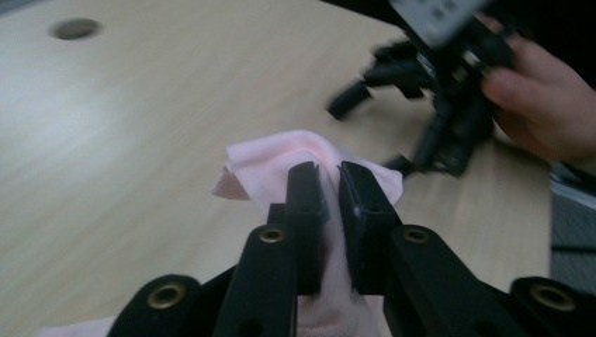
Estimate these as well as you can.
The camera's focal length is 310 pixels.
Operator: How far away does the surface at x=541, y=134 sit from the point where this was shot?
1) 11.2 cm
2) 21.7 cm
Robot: 2) 21.7 cm
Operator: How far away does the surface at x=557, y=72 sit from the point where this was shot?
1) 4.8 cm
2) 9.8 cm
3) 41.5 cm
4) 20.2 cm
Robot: 4) 20.2 cm
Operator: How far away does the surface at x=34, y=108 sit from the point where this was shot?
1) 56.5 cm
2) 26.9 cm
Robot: 2) 26.9 cm
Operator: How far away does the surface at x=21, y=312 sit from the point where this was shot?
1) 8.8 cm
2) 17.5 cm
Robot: 2) 17.5 cm
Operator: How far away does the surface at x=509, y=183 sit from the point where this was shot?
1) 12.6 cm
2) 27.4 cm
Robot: 2) 27.4 cm
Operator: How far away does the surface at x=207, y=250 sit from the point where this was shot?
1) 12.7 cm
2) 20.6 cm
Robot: 2) 20.6 cm
